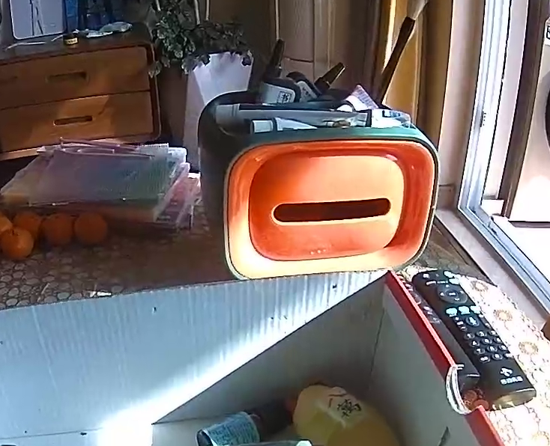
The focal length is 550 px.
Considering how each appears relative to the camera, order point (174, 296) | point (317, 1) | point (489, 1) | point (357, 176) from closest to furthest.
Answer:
point (174, 296)
point (357, 176)
point (489, 1)
point (317, 1)

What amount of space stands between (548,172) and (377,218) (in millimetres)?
1508

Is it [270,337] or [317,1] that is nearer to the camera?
[270,337]

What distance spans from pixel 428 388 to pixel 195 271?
291mm

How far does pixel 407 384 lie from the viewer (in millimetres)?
314

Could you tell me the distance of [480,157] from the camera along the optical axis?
1.661 metres

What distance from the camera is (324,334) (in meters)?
0.347

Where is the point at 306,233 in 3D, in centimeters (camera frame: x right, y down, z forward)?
(2.6, 0.8, 46.6)

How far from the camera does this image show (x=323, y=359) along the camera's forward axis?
0.355m

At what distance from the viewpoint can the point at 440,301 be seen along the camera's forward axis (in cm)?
46.9

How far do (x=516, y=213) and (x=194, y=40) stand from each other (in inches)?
46.06

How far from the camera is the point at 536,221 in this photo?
1.809 m

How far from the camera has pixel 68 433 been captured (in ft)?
1.107

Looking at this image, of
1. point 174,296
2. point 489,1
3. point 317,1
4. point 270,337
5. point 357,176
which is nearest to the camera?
point 174,296

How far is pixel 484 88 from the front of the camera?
154.6 centimetres

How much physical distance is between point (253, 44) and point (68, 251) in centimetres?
144.0

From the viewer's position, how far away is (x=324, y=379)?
36.2 centimetres

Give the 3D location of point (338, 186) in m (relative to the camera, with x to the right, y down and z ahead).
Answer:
(0.052, -0.030, 0.453)

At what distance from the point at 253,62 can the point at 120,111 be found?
0.467 metres

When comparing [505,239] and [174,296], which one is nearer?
[174,296]

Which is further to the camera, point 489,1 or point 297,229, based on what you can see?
point 489,1

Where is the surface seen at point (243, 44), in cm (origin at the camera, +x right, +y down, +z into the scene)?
(-8.3, -57.4, 173.0)

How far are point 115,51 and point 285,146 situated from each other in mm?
1376
